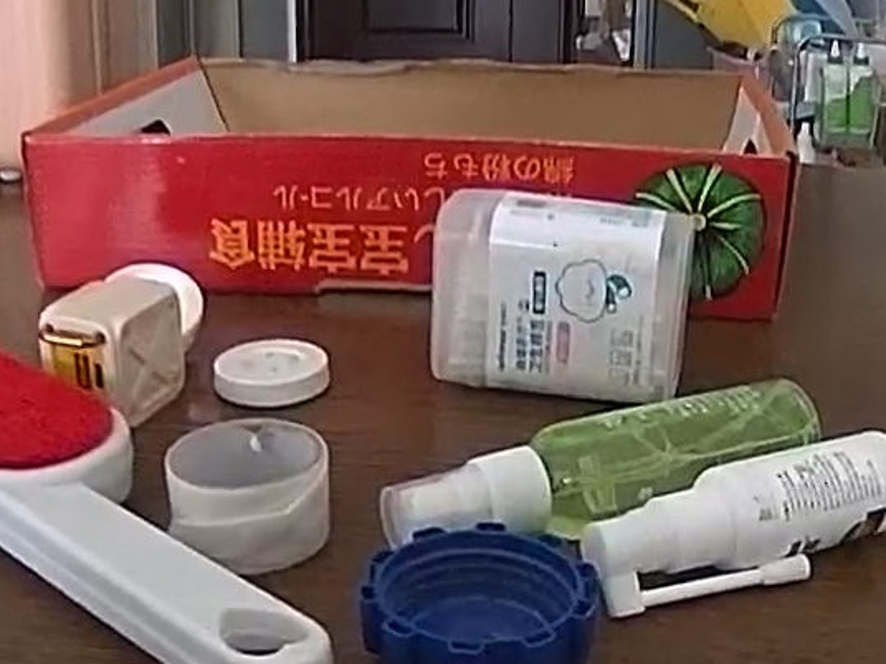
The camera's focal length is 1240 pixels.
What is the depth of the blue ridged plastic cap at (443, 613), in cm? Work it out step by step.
Actual size ≈ 5.3 cm
Edge pixels: (360, 621), (598, 599)
Size in the image = √((598 - 360)² + (621 - 599)²) = 239 px
Distance from the camera = focal length × actual size / size in the image = 1240 × 5.3 / 239 = 27.5 cm
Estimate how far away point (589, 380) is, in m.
0.410
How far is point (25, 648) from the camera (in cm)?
28.2
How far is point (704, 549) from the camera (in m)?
0.307
